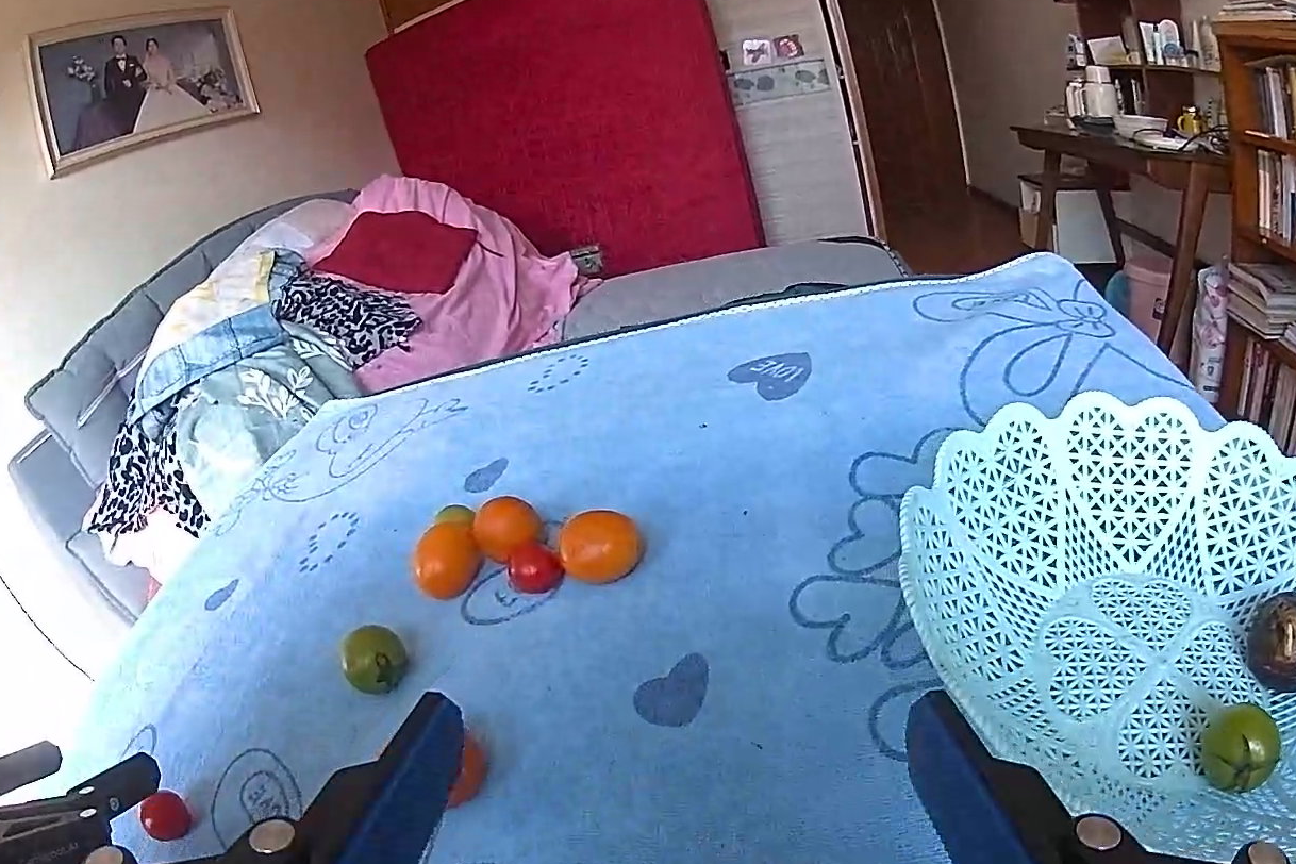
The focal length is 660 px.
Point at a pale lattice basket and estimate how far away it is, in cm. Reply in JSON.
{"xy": [1091, 558], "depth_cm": 23.7}
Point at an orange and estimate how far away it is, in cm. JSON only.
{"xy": [600, 544], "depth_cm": 31.4}
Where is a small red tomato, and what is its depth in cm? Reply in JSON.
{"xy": [535, 572], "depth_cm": 32.6}
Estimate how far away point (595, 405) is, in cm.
48.9
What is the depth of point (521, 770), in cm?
24.9
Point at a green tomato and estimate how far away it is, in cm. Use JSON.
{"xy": [376, 659], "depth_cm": 28.7}
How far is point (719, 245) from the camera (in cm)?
293.6
